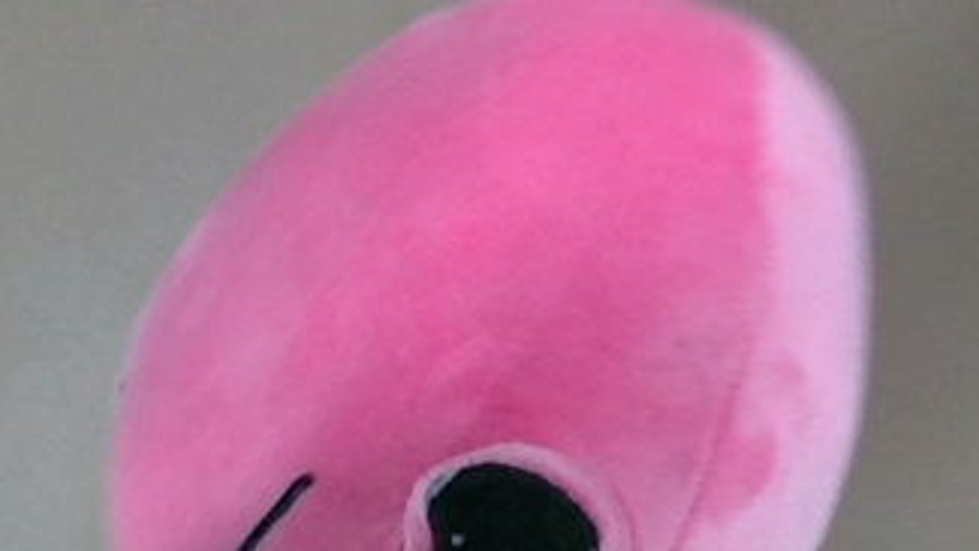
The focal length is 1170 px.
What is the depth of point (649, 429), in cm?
17.1
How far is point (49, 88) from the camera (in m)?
0.591
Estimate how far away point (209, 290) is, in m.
0.204
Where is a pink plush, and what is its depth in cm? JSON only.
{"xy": [555, 242], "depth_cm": 17.7}
